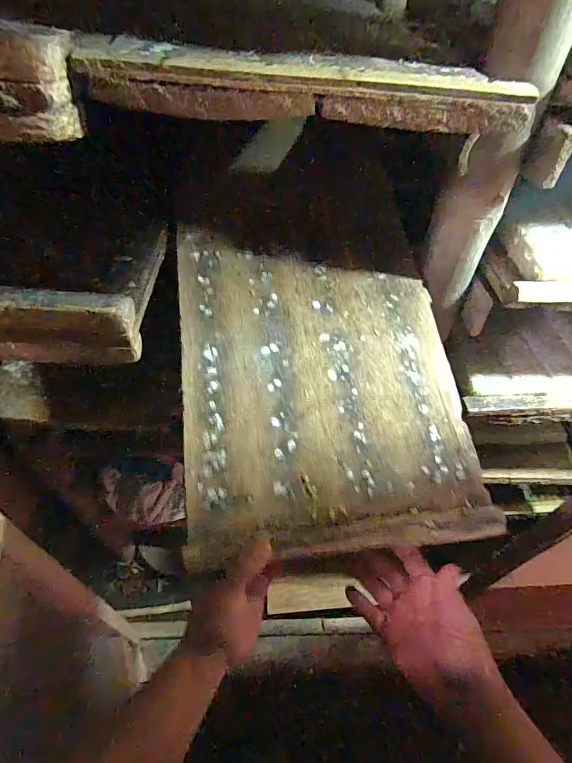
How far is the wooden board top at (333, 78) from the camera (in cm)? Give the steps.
Endpoints: (72, 69), (533, 108)
Actual size ≈ 32.4 cm
Size in the image = √((533 − 72)² + (108 − 69)²) = 463 px
Focal length ≈ 400 px
Depth = focal length × actual size ÷ size in the image = 400 × 32.4 ÷ 463 = 28.0 cm
